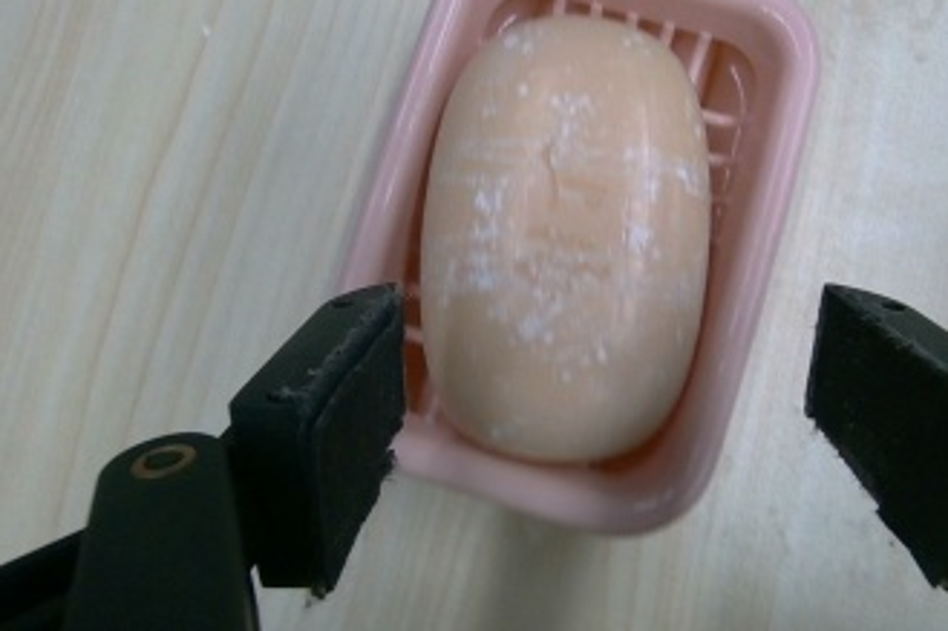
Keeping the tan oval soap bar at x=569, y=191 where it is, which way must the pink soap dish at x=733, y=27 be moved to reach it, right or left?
left
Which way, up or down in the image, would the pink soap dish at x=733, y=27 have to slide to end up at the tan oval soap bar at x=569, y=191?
down
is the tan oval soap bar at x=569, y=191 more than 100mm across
no
